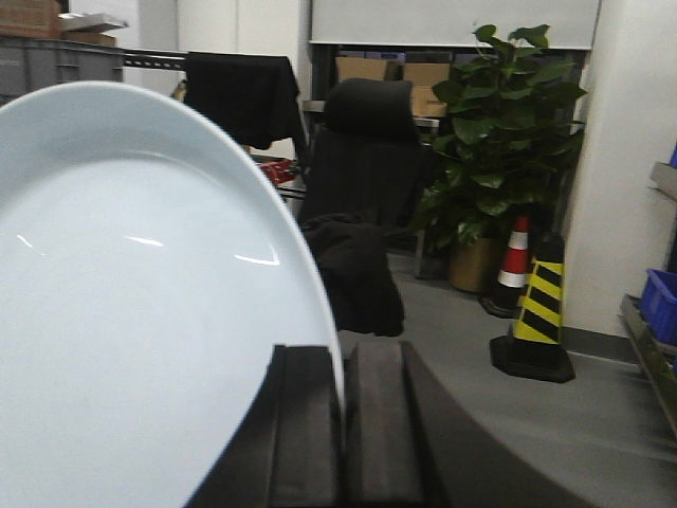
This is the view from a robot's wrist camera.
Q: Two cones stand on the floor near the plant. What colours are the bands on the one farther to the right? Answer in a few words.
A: Yellow and black
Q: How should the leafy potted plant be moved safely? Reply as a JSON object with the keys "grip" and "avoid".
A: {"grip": "hold the pot firmly from the sides and keep it upright", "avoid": "pulling on the leaves or stems"}
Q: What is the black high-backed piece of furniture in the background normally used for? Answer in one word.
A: Sitting
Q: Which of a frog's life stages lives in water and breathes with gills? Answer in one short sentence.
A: The tadpole stage lives in water and breathes with gills.
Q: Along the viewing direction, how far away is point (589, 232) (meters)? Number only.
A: 2.17
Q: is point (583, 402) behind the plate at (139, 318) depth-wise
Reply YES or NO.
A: YES
